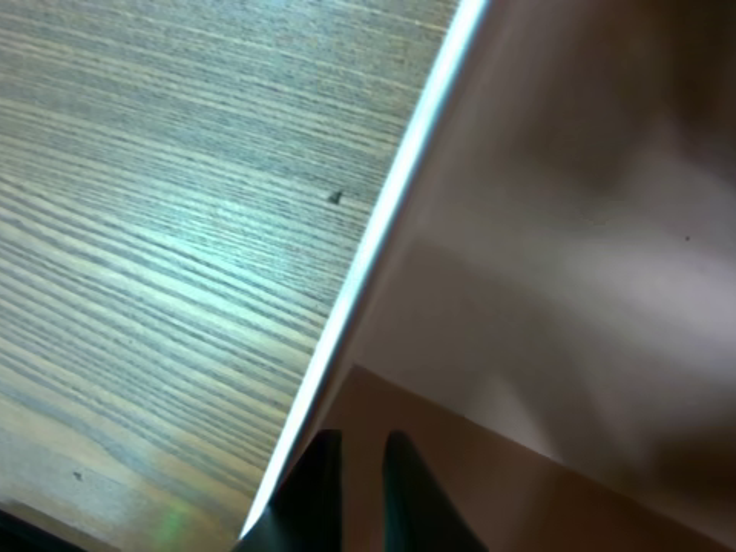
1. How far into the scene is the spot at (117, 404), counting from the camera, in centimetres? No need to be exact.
approximately 22 cm
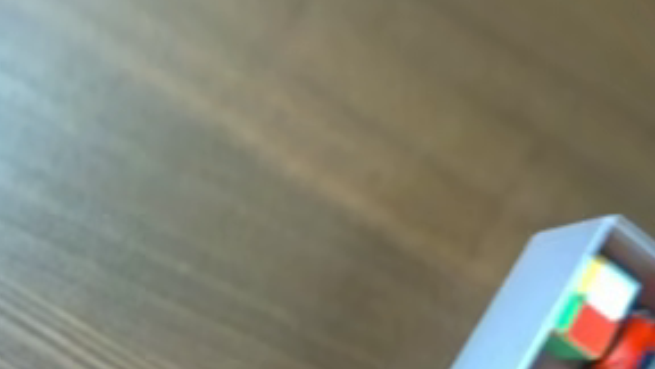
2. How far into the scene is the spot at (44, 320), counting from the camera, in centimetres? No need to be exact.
approximately 39 cm
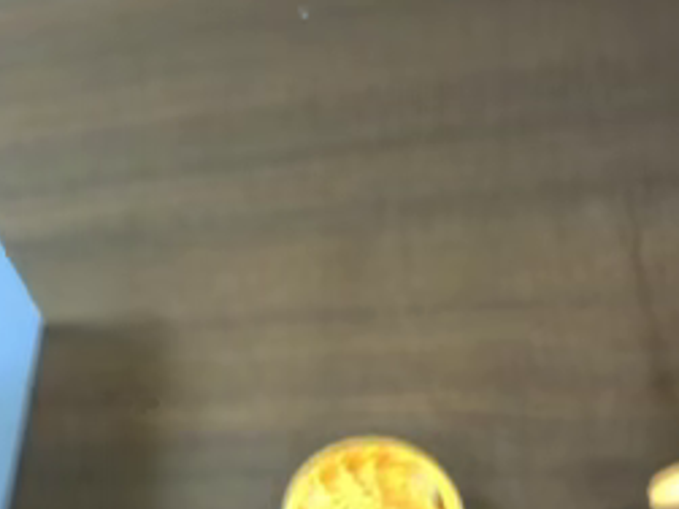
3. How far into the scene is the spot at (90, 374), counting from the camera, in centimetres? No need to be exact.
approximately 35 cm
